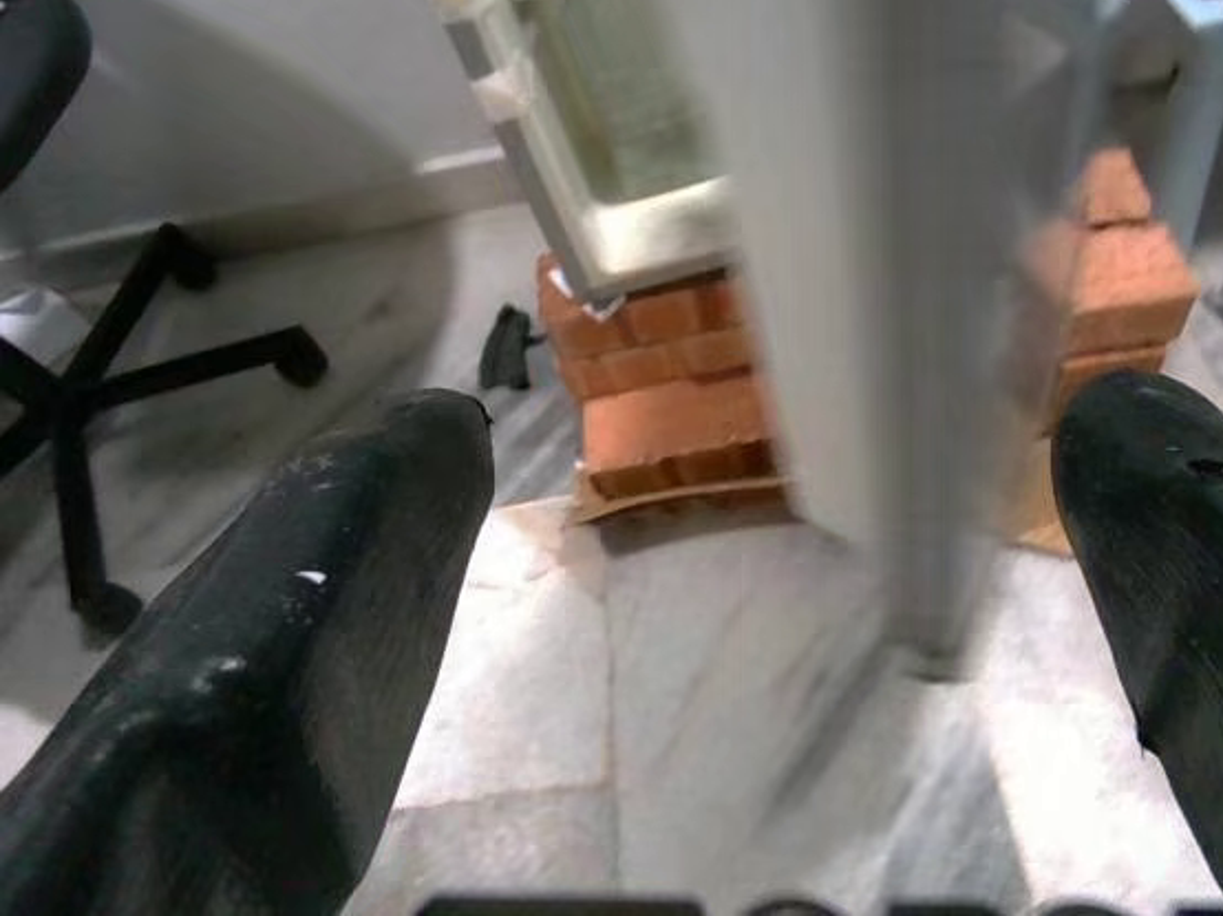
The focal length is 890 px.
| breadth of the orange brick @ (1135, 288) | 0.096 m |
